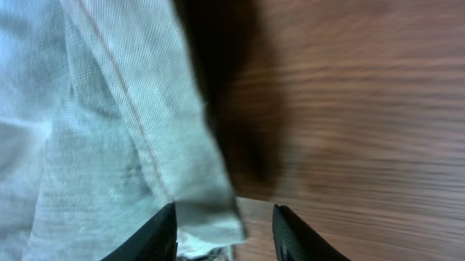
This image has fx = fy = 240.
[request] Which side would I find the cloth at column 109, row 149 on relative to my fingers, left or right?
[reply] left
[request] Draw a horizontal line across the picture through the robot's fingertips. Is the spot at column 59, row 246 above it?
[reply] no
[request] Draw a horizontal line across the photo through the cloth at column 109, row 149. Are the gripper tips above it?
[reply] no
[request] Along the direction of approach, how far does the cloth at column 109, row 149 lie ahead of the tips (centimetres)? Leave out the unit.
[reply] 3.9
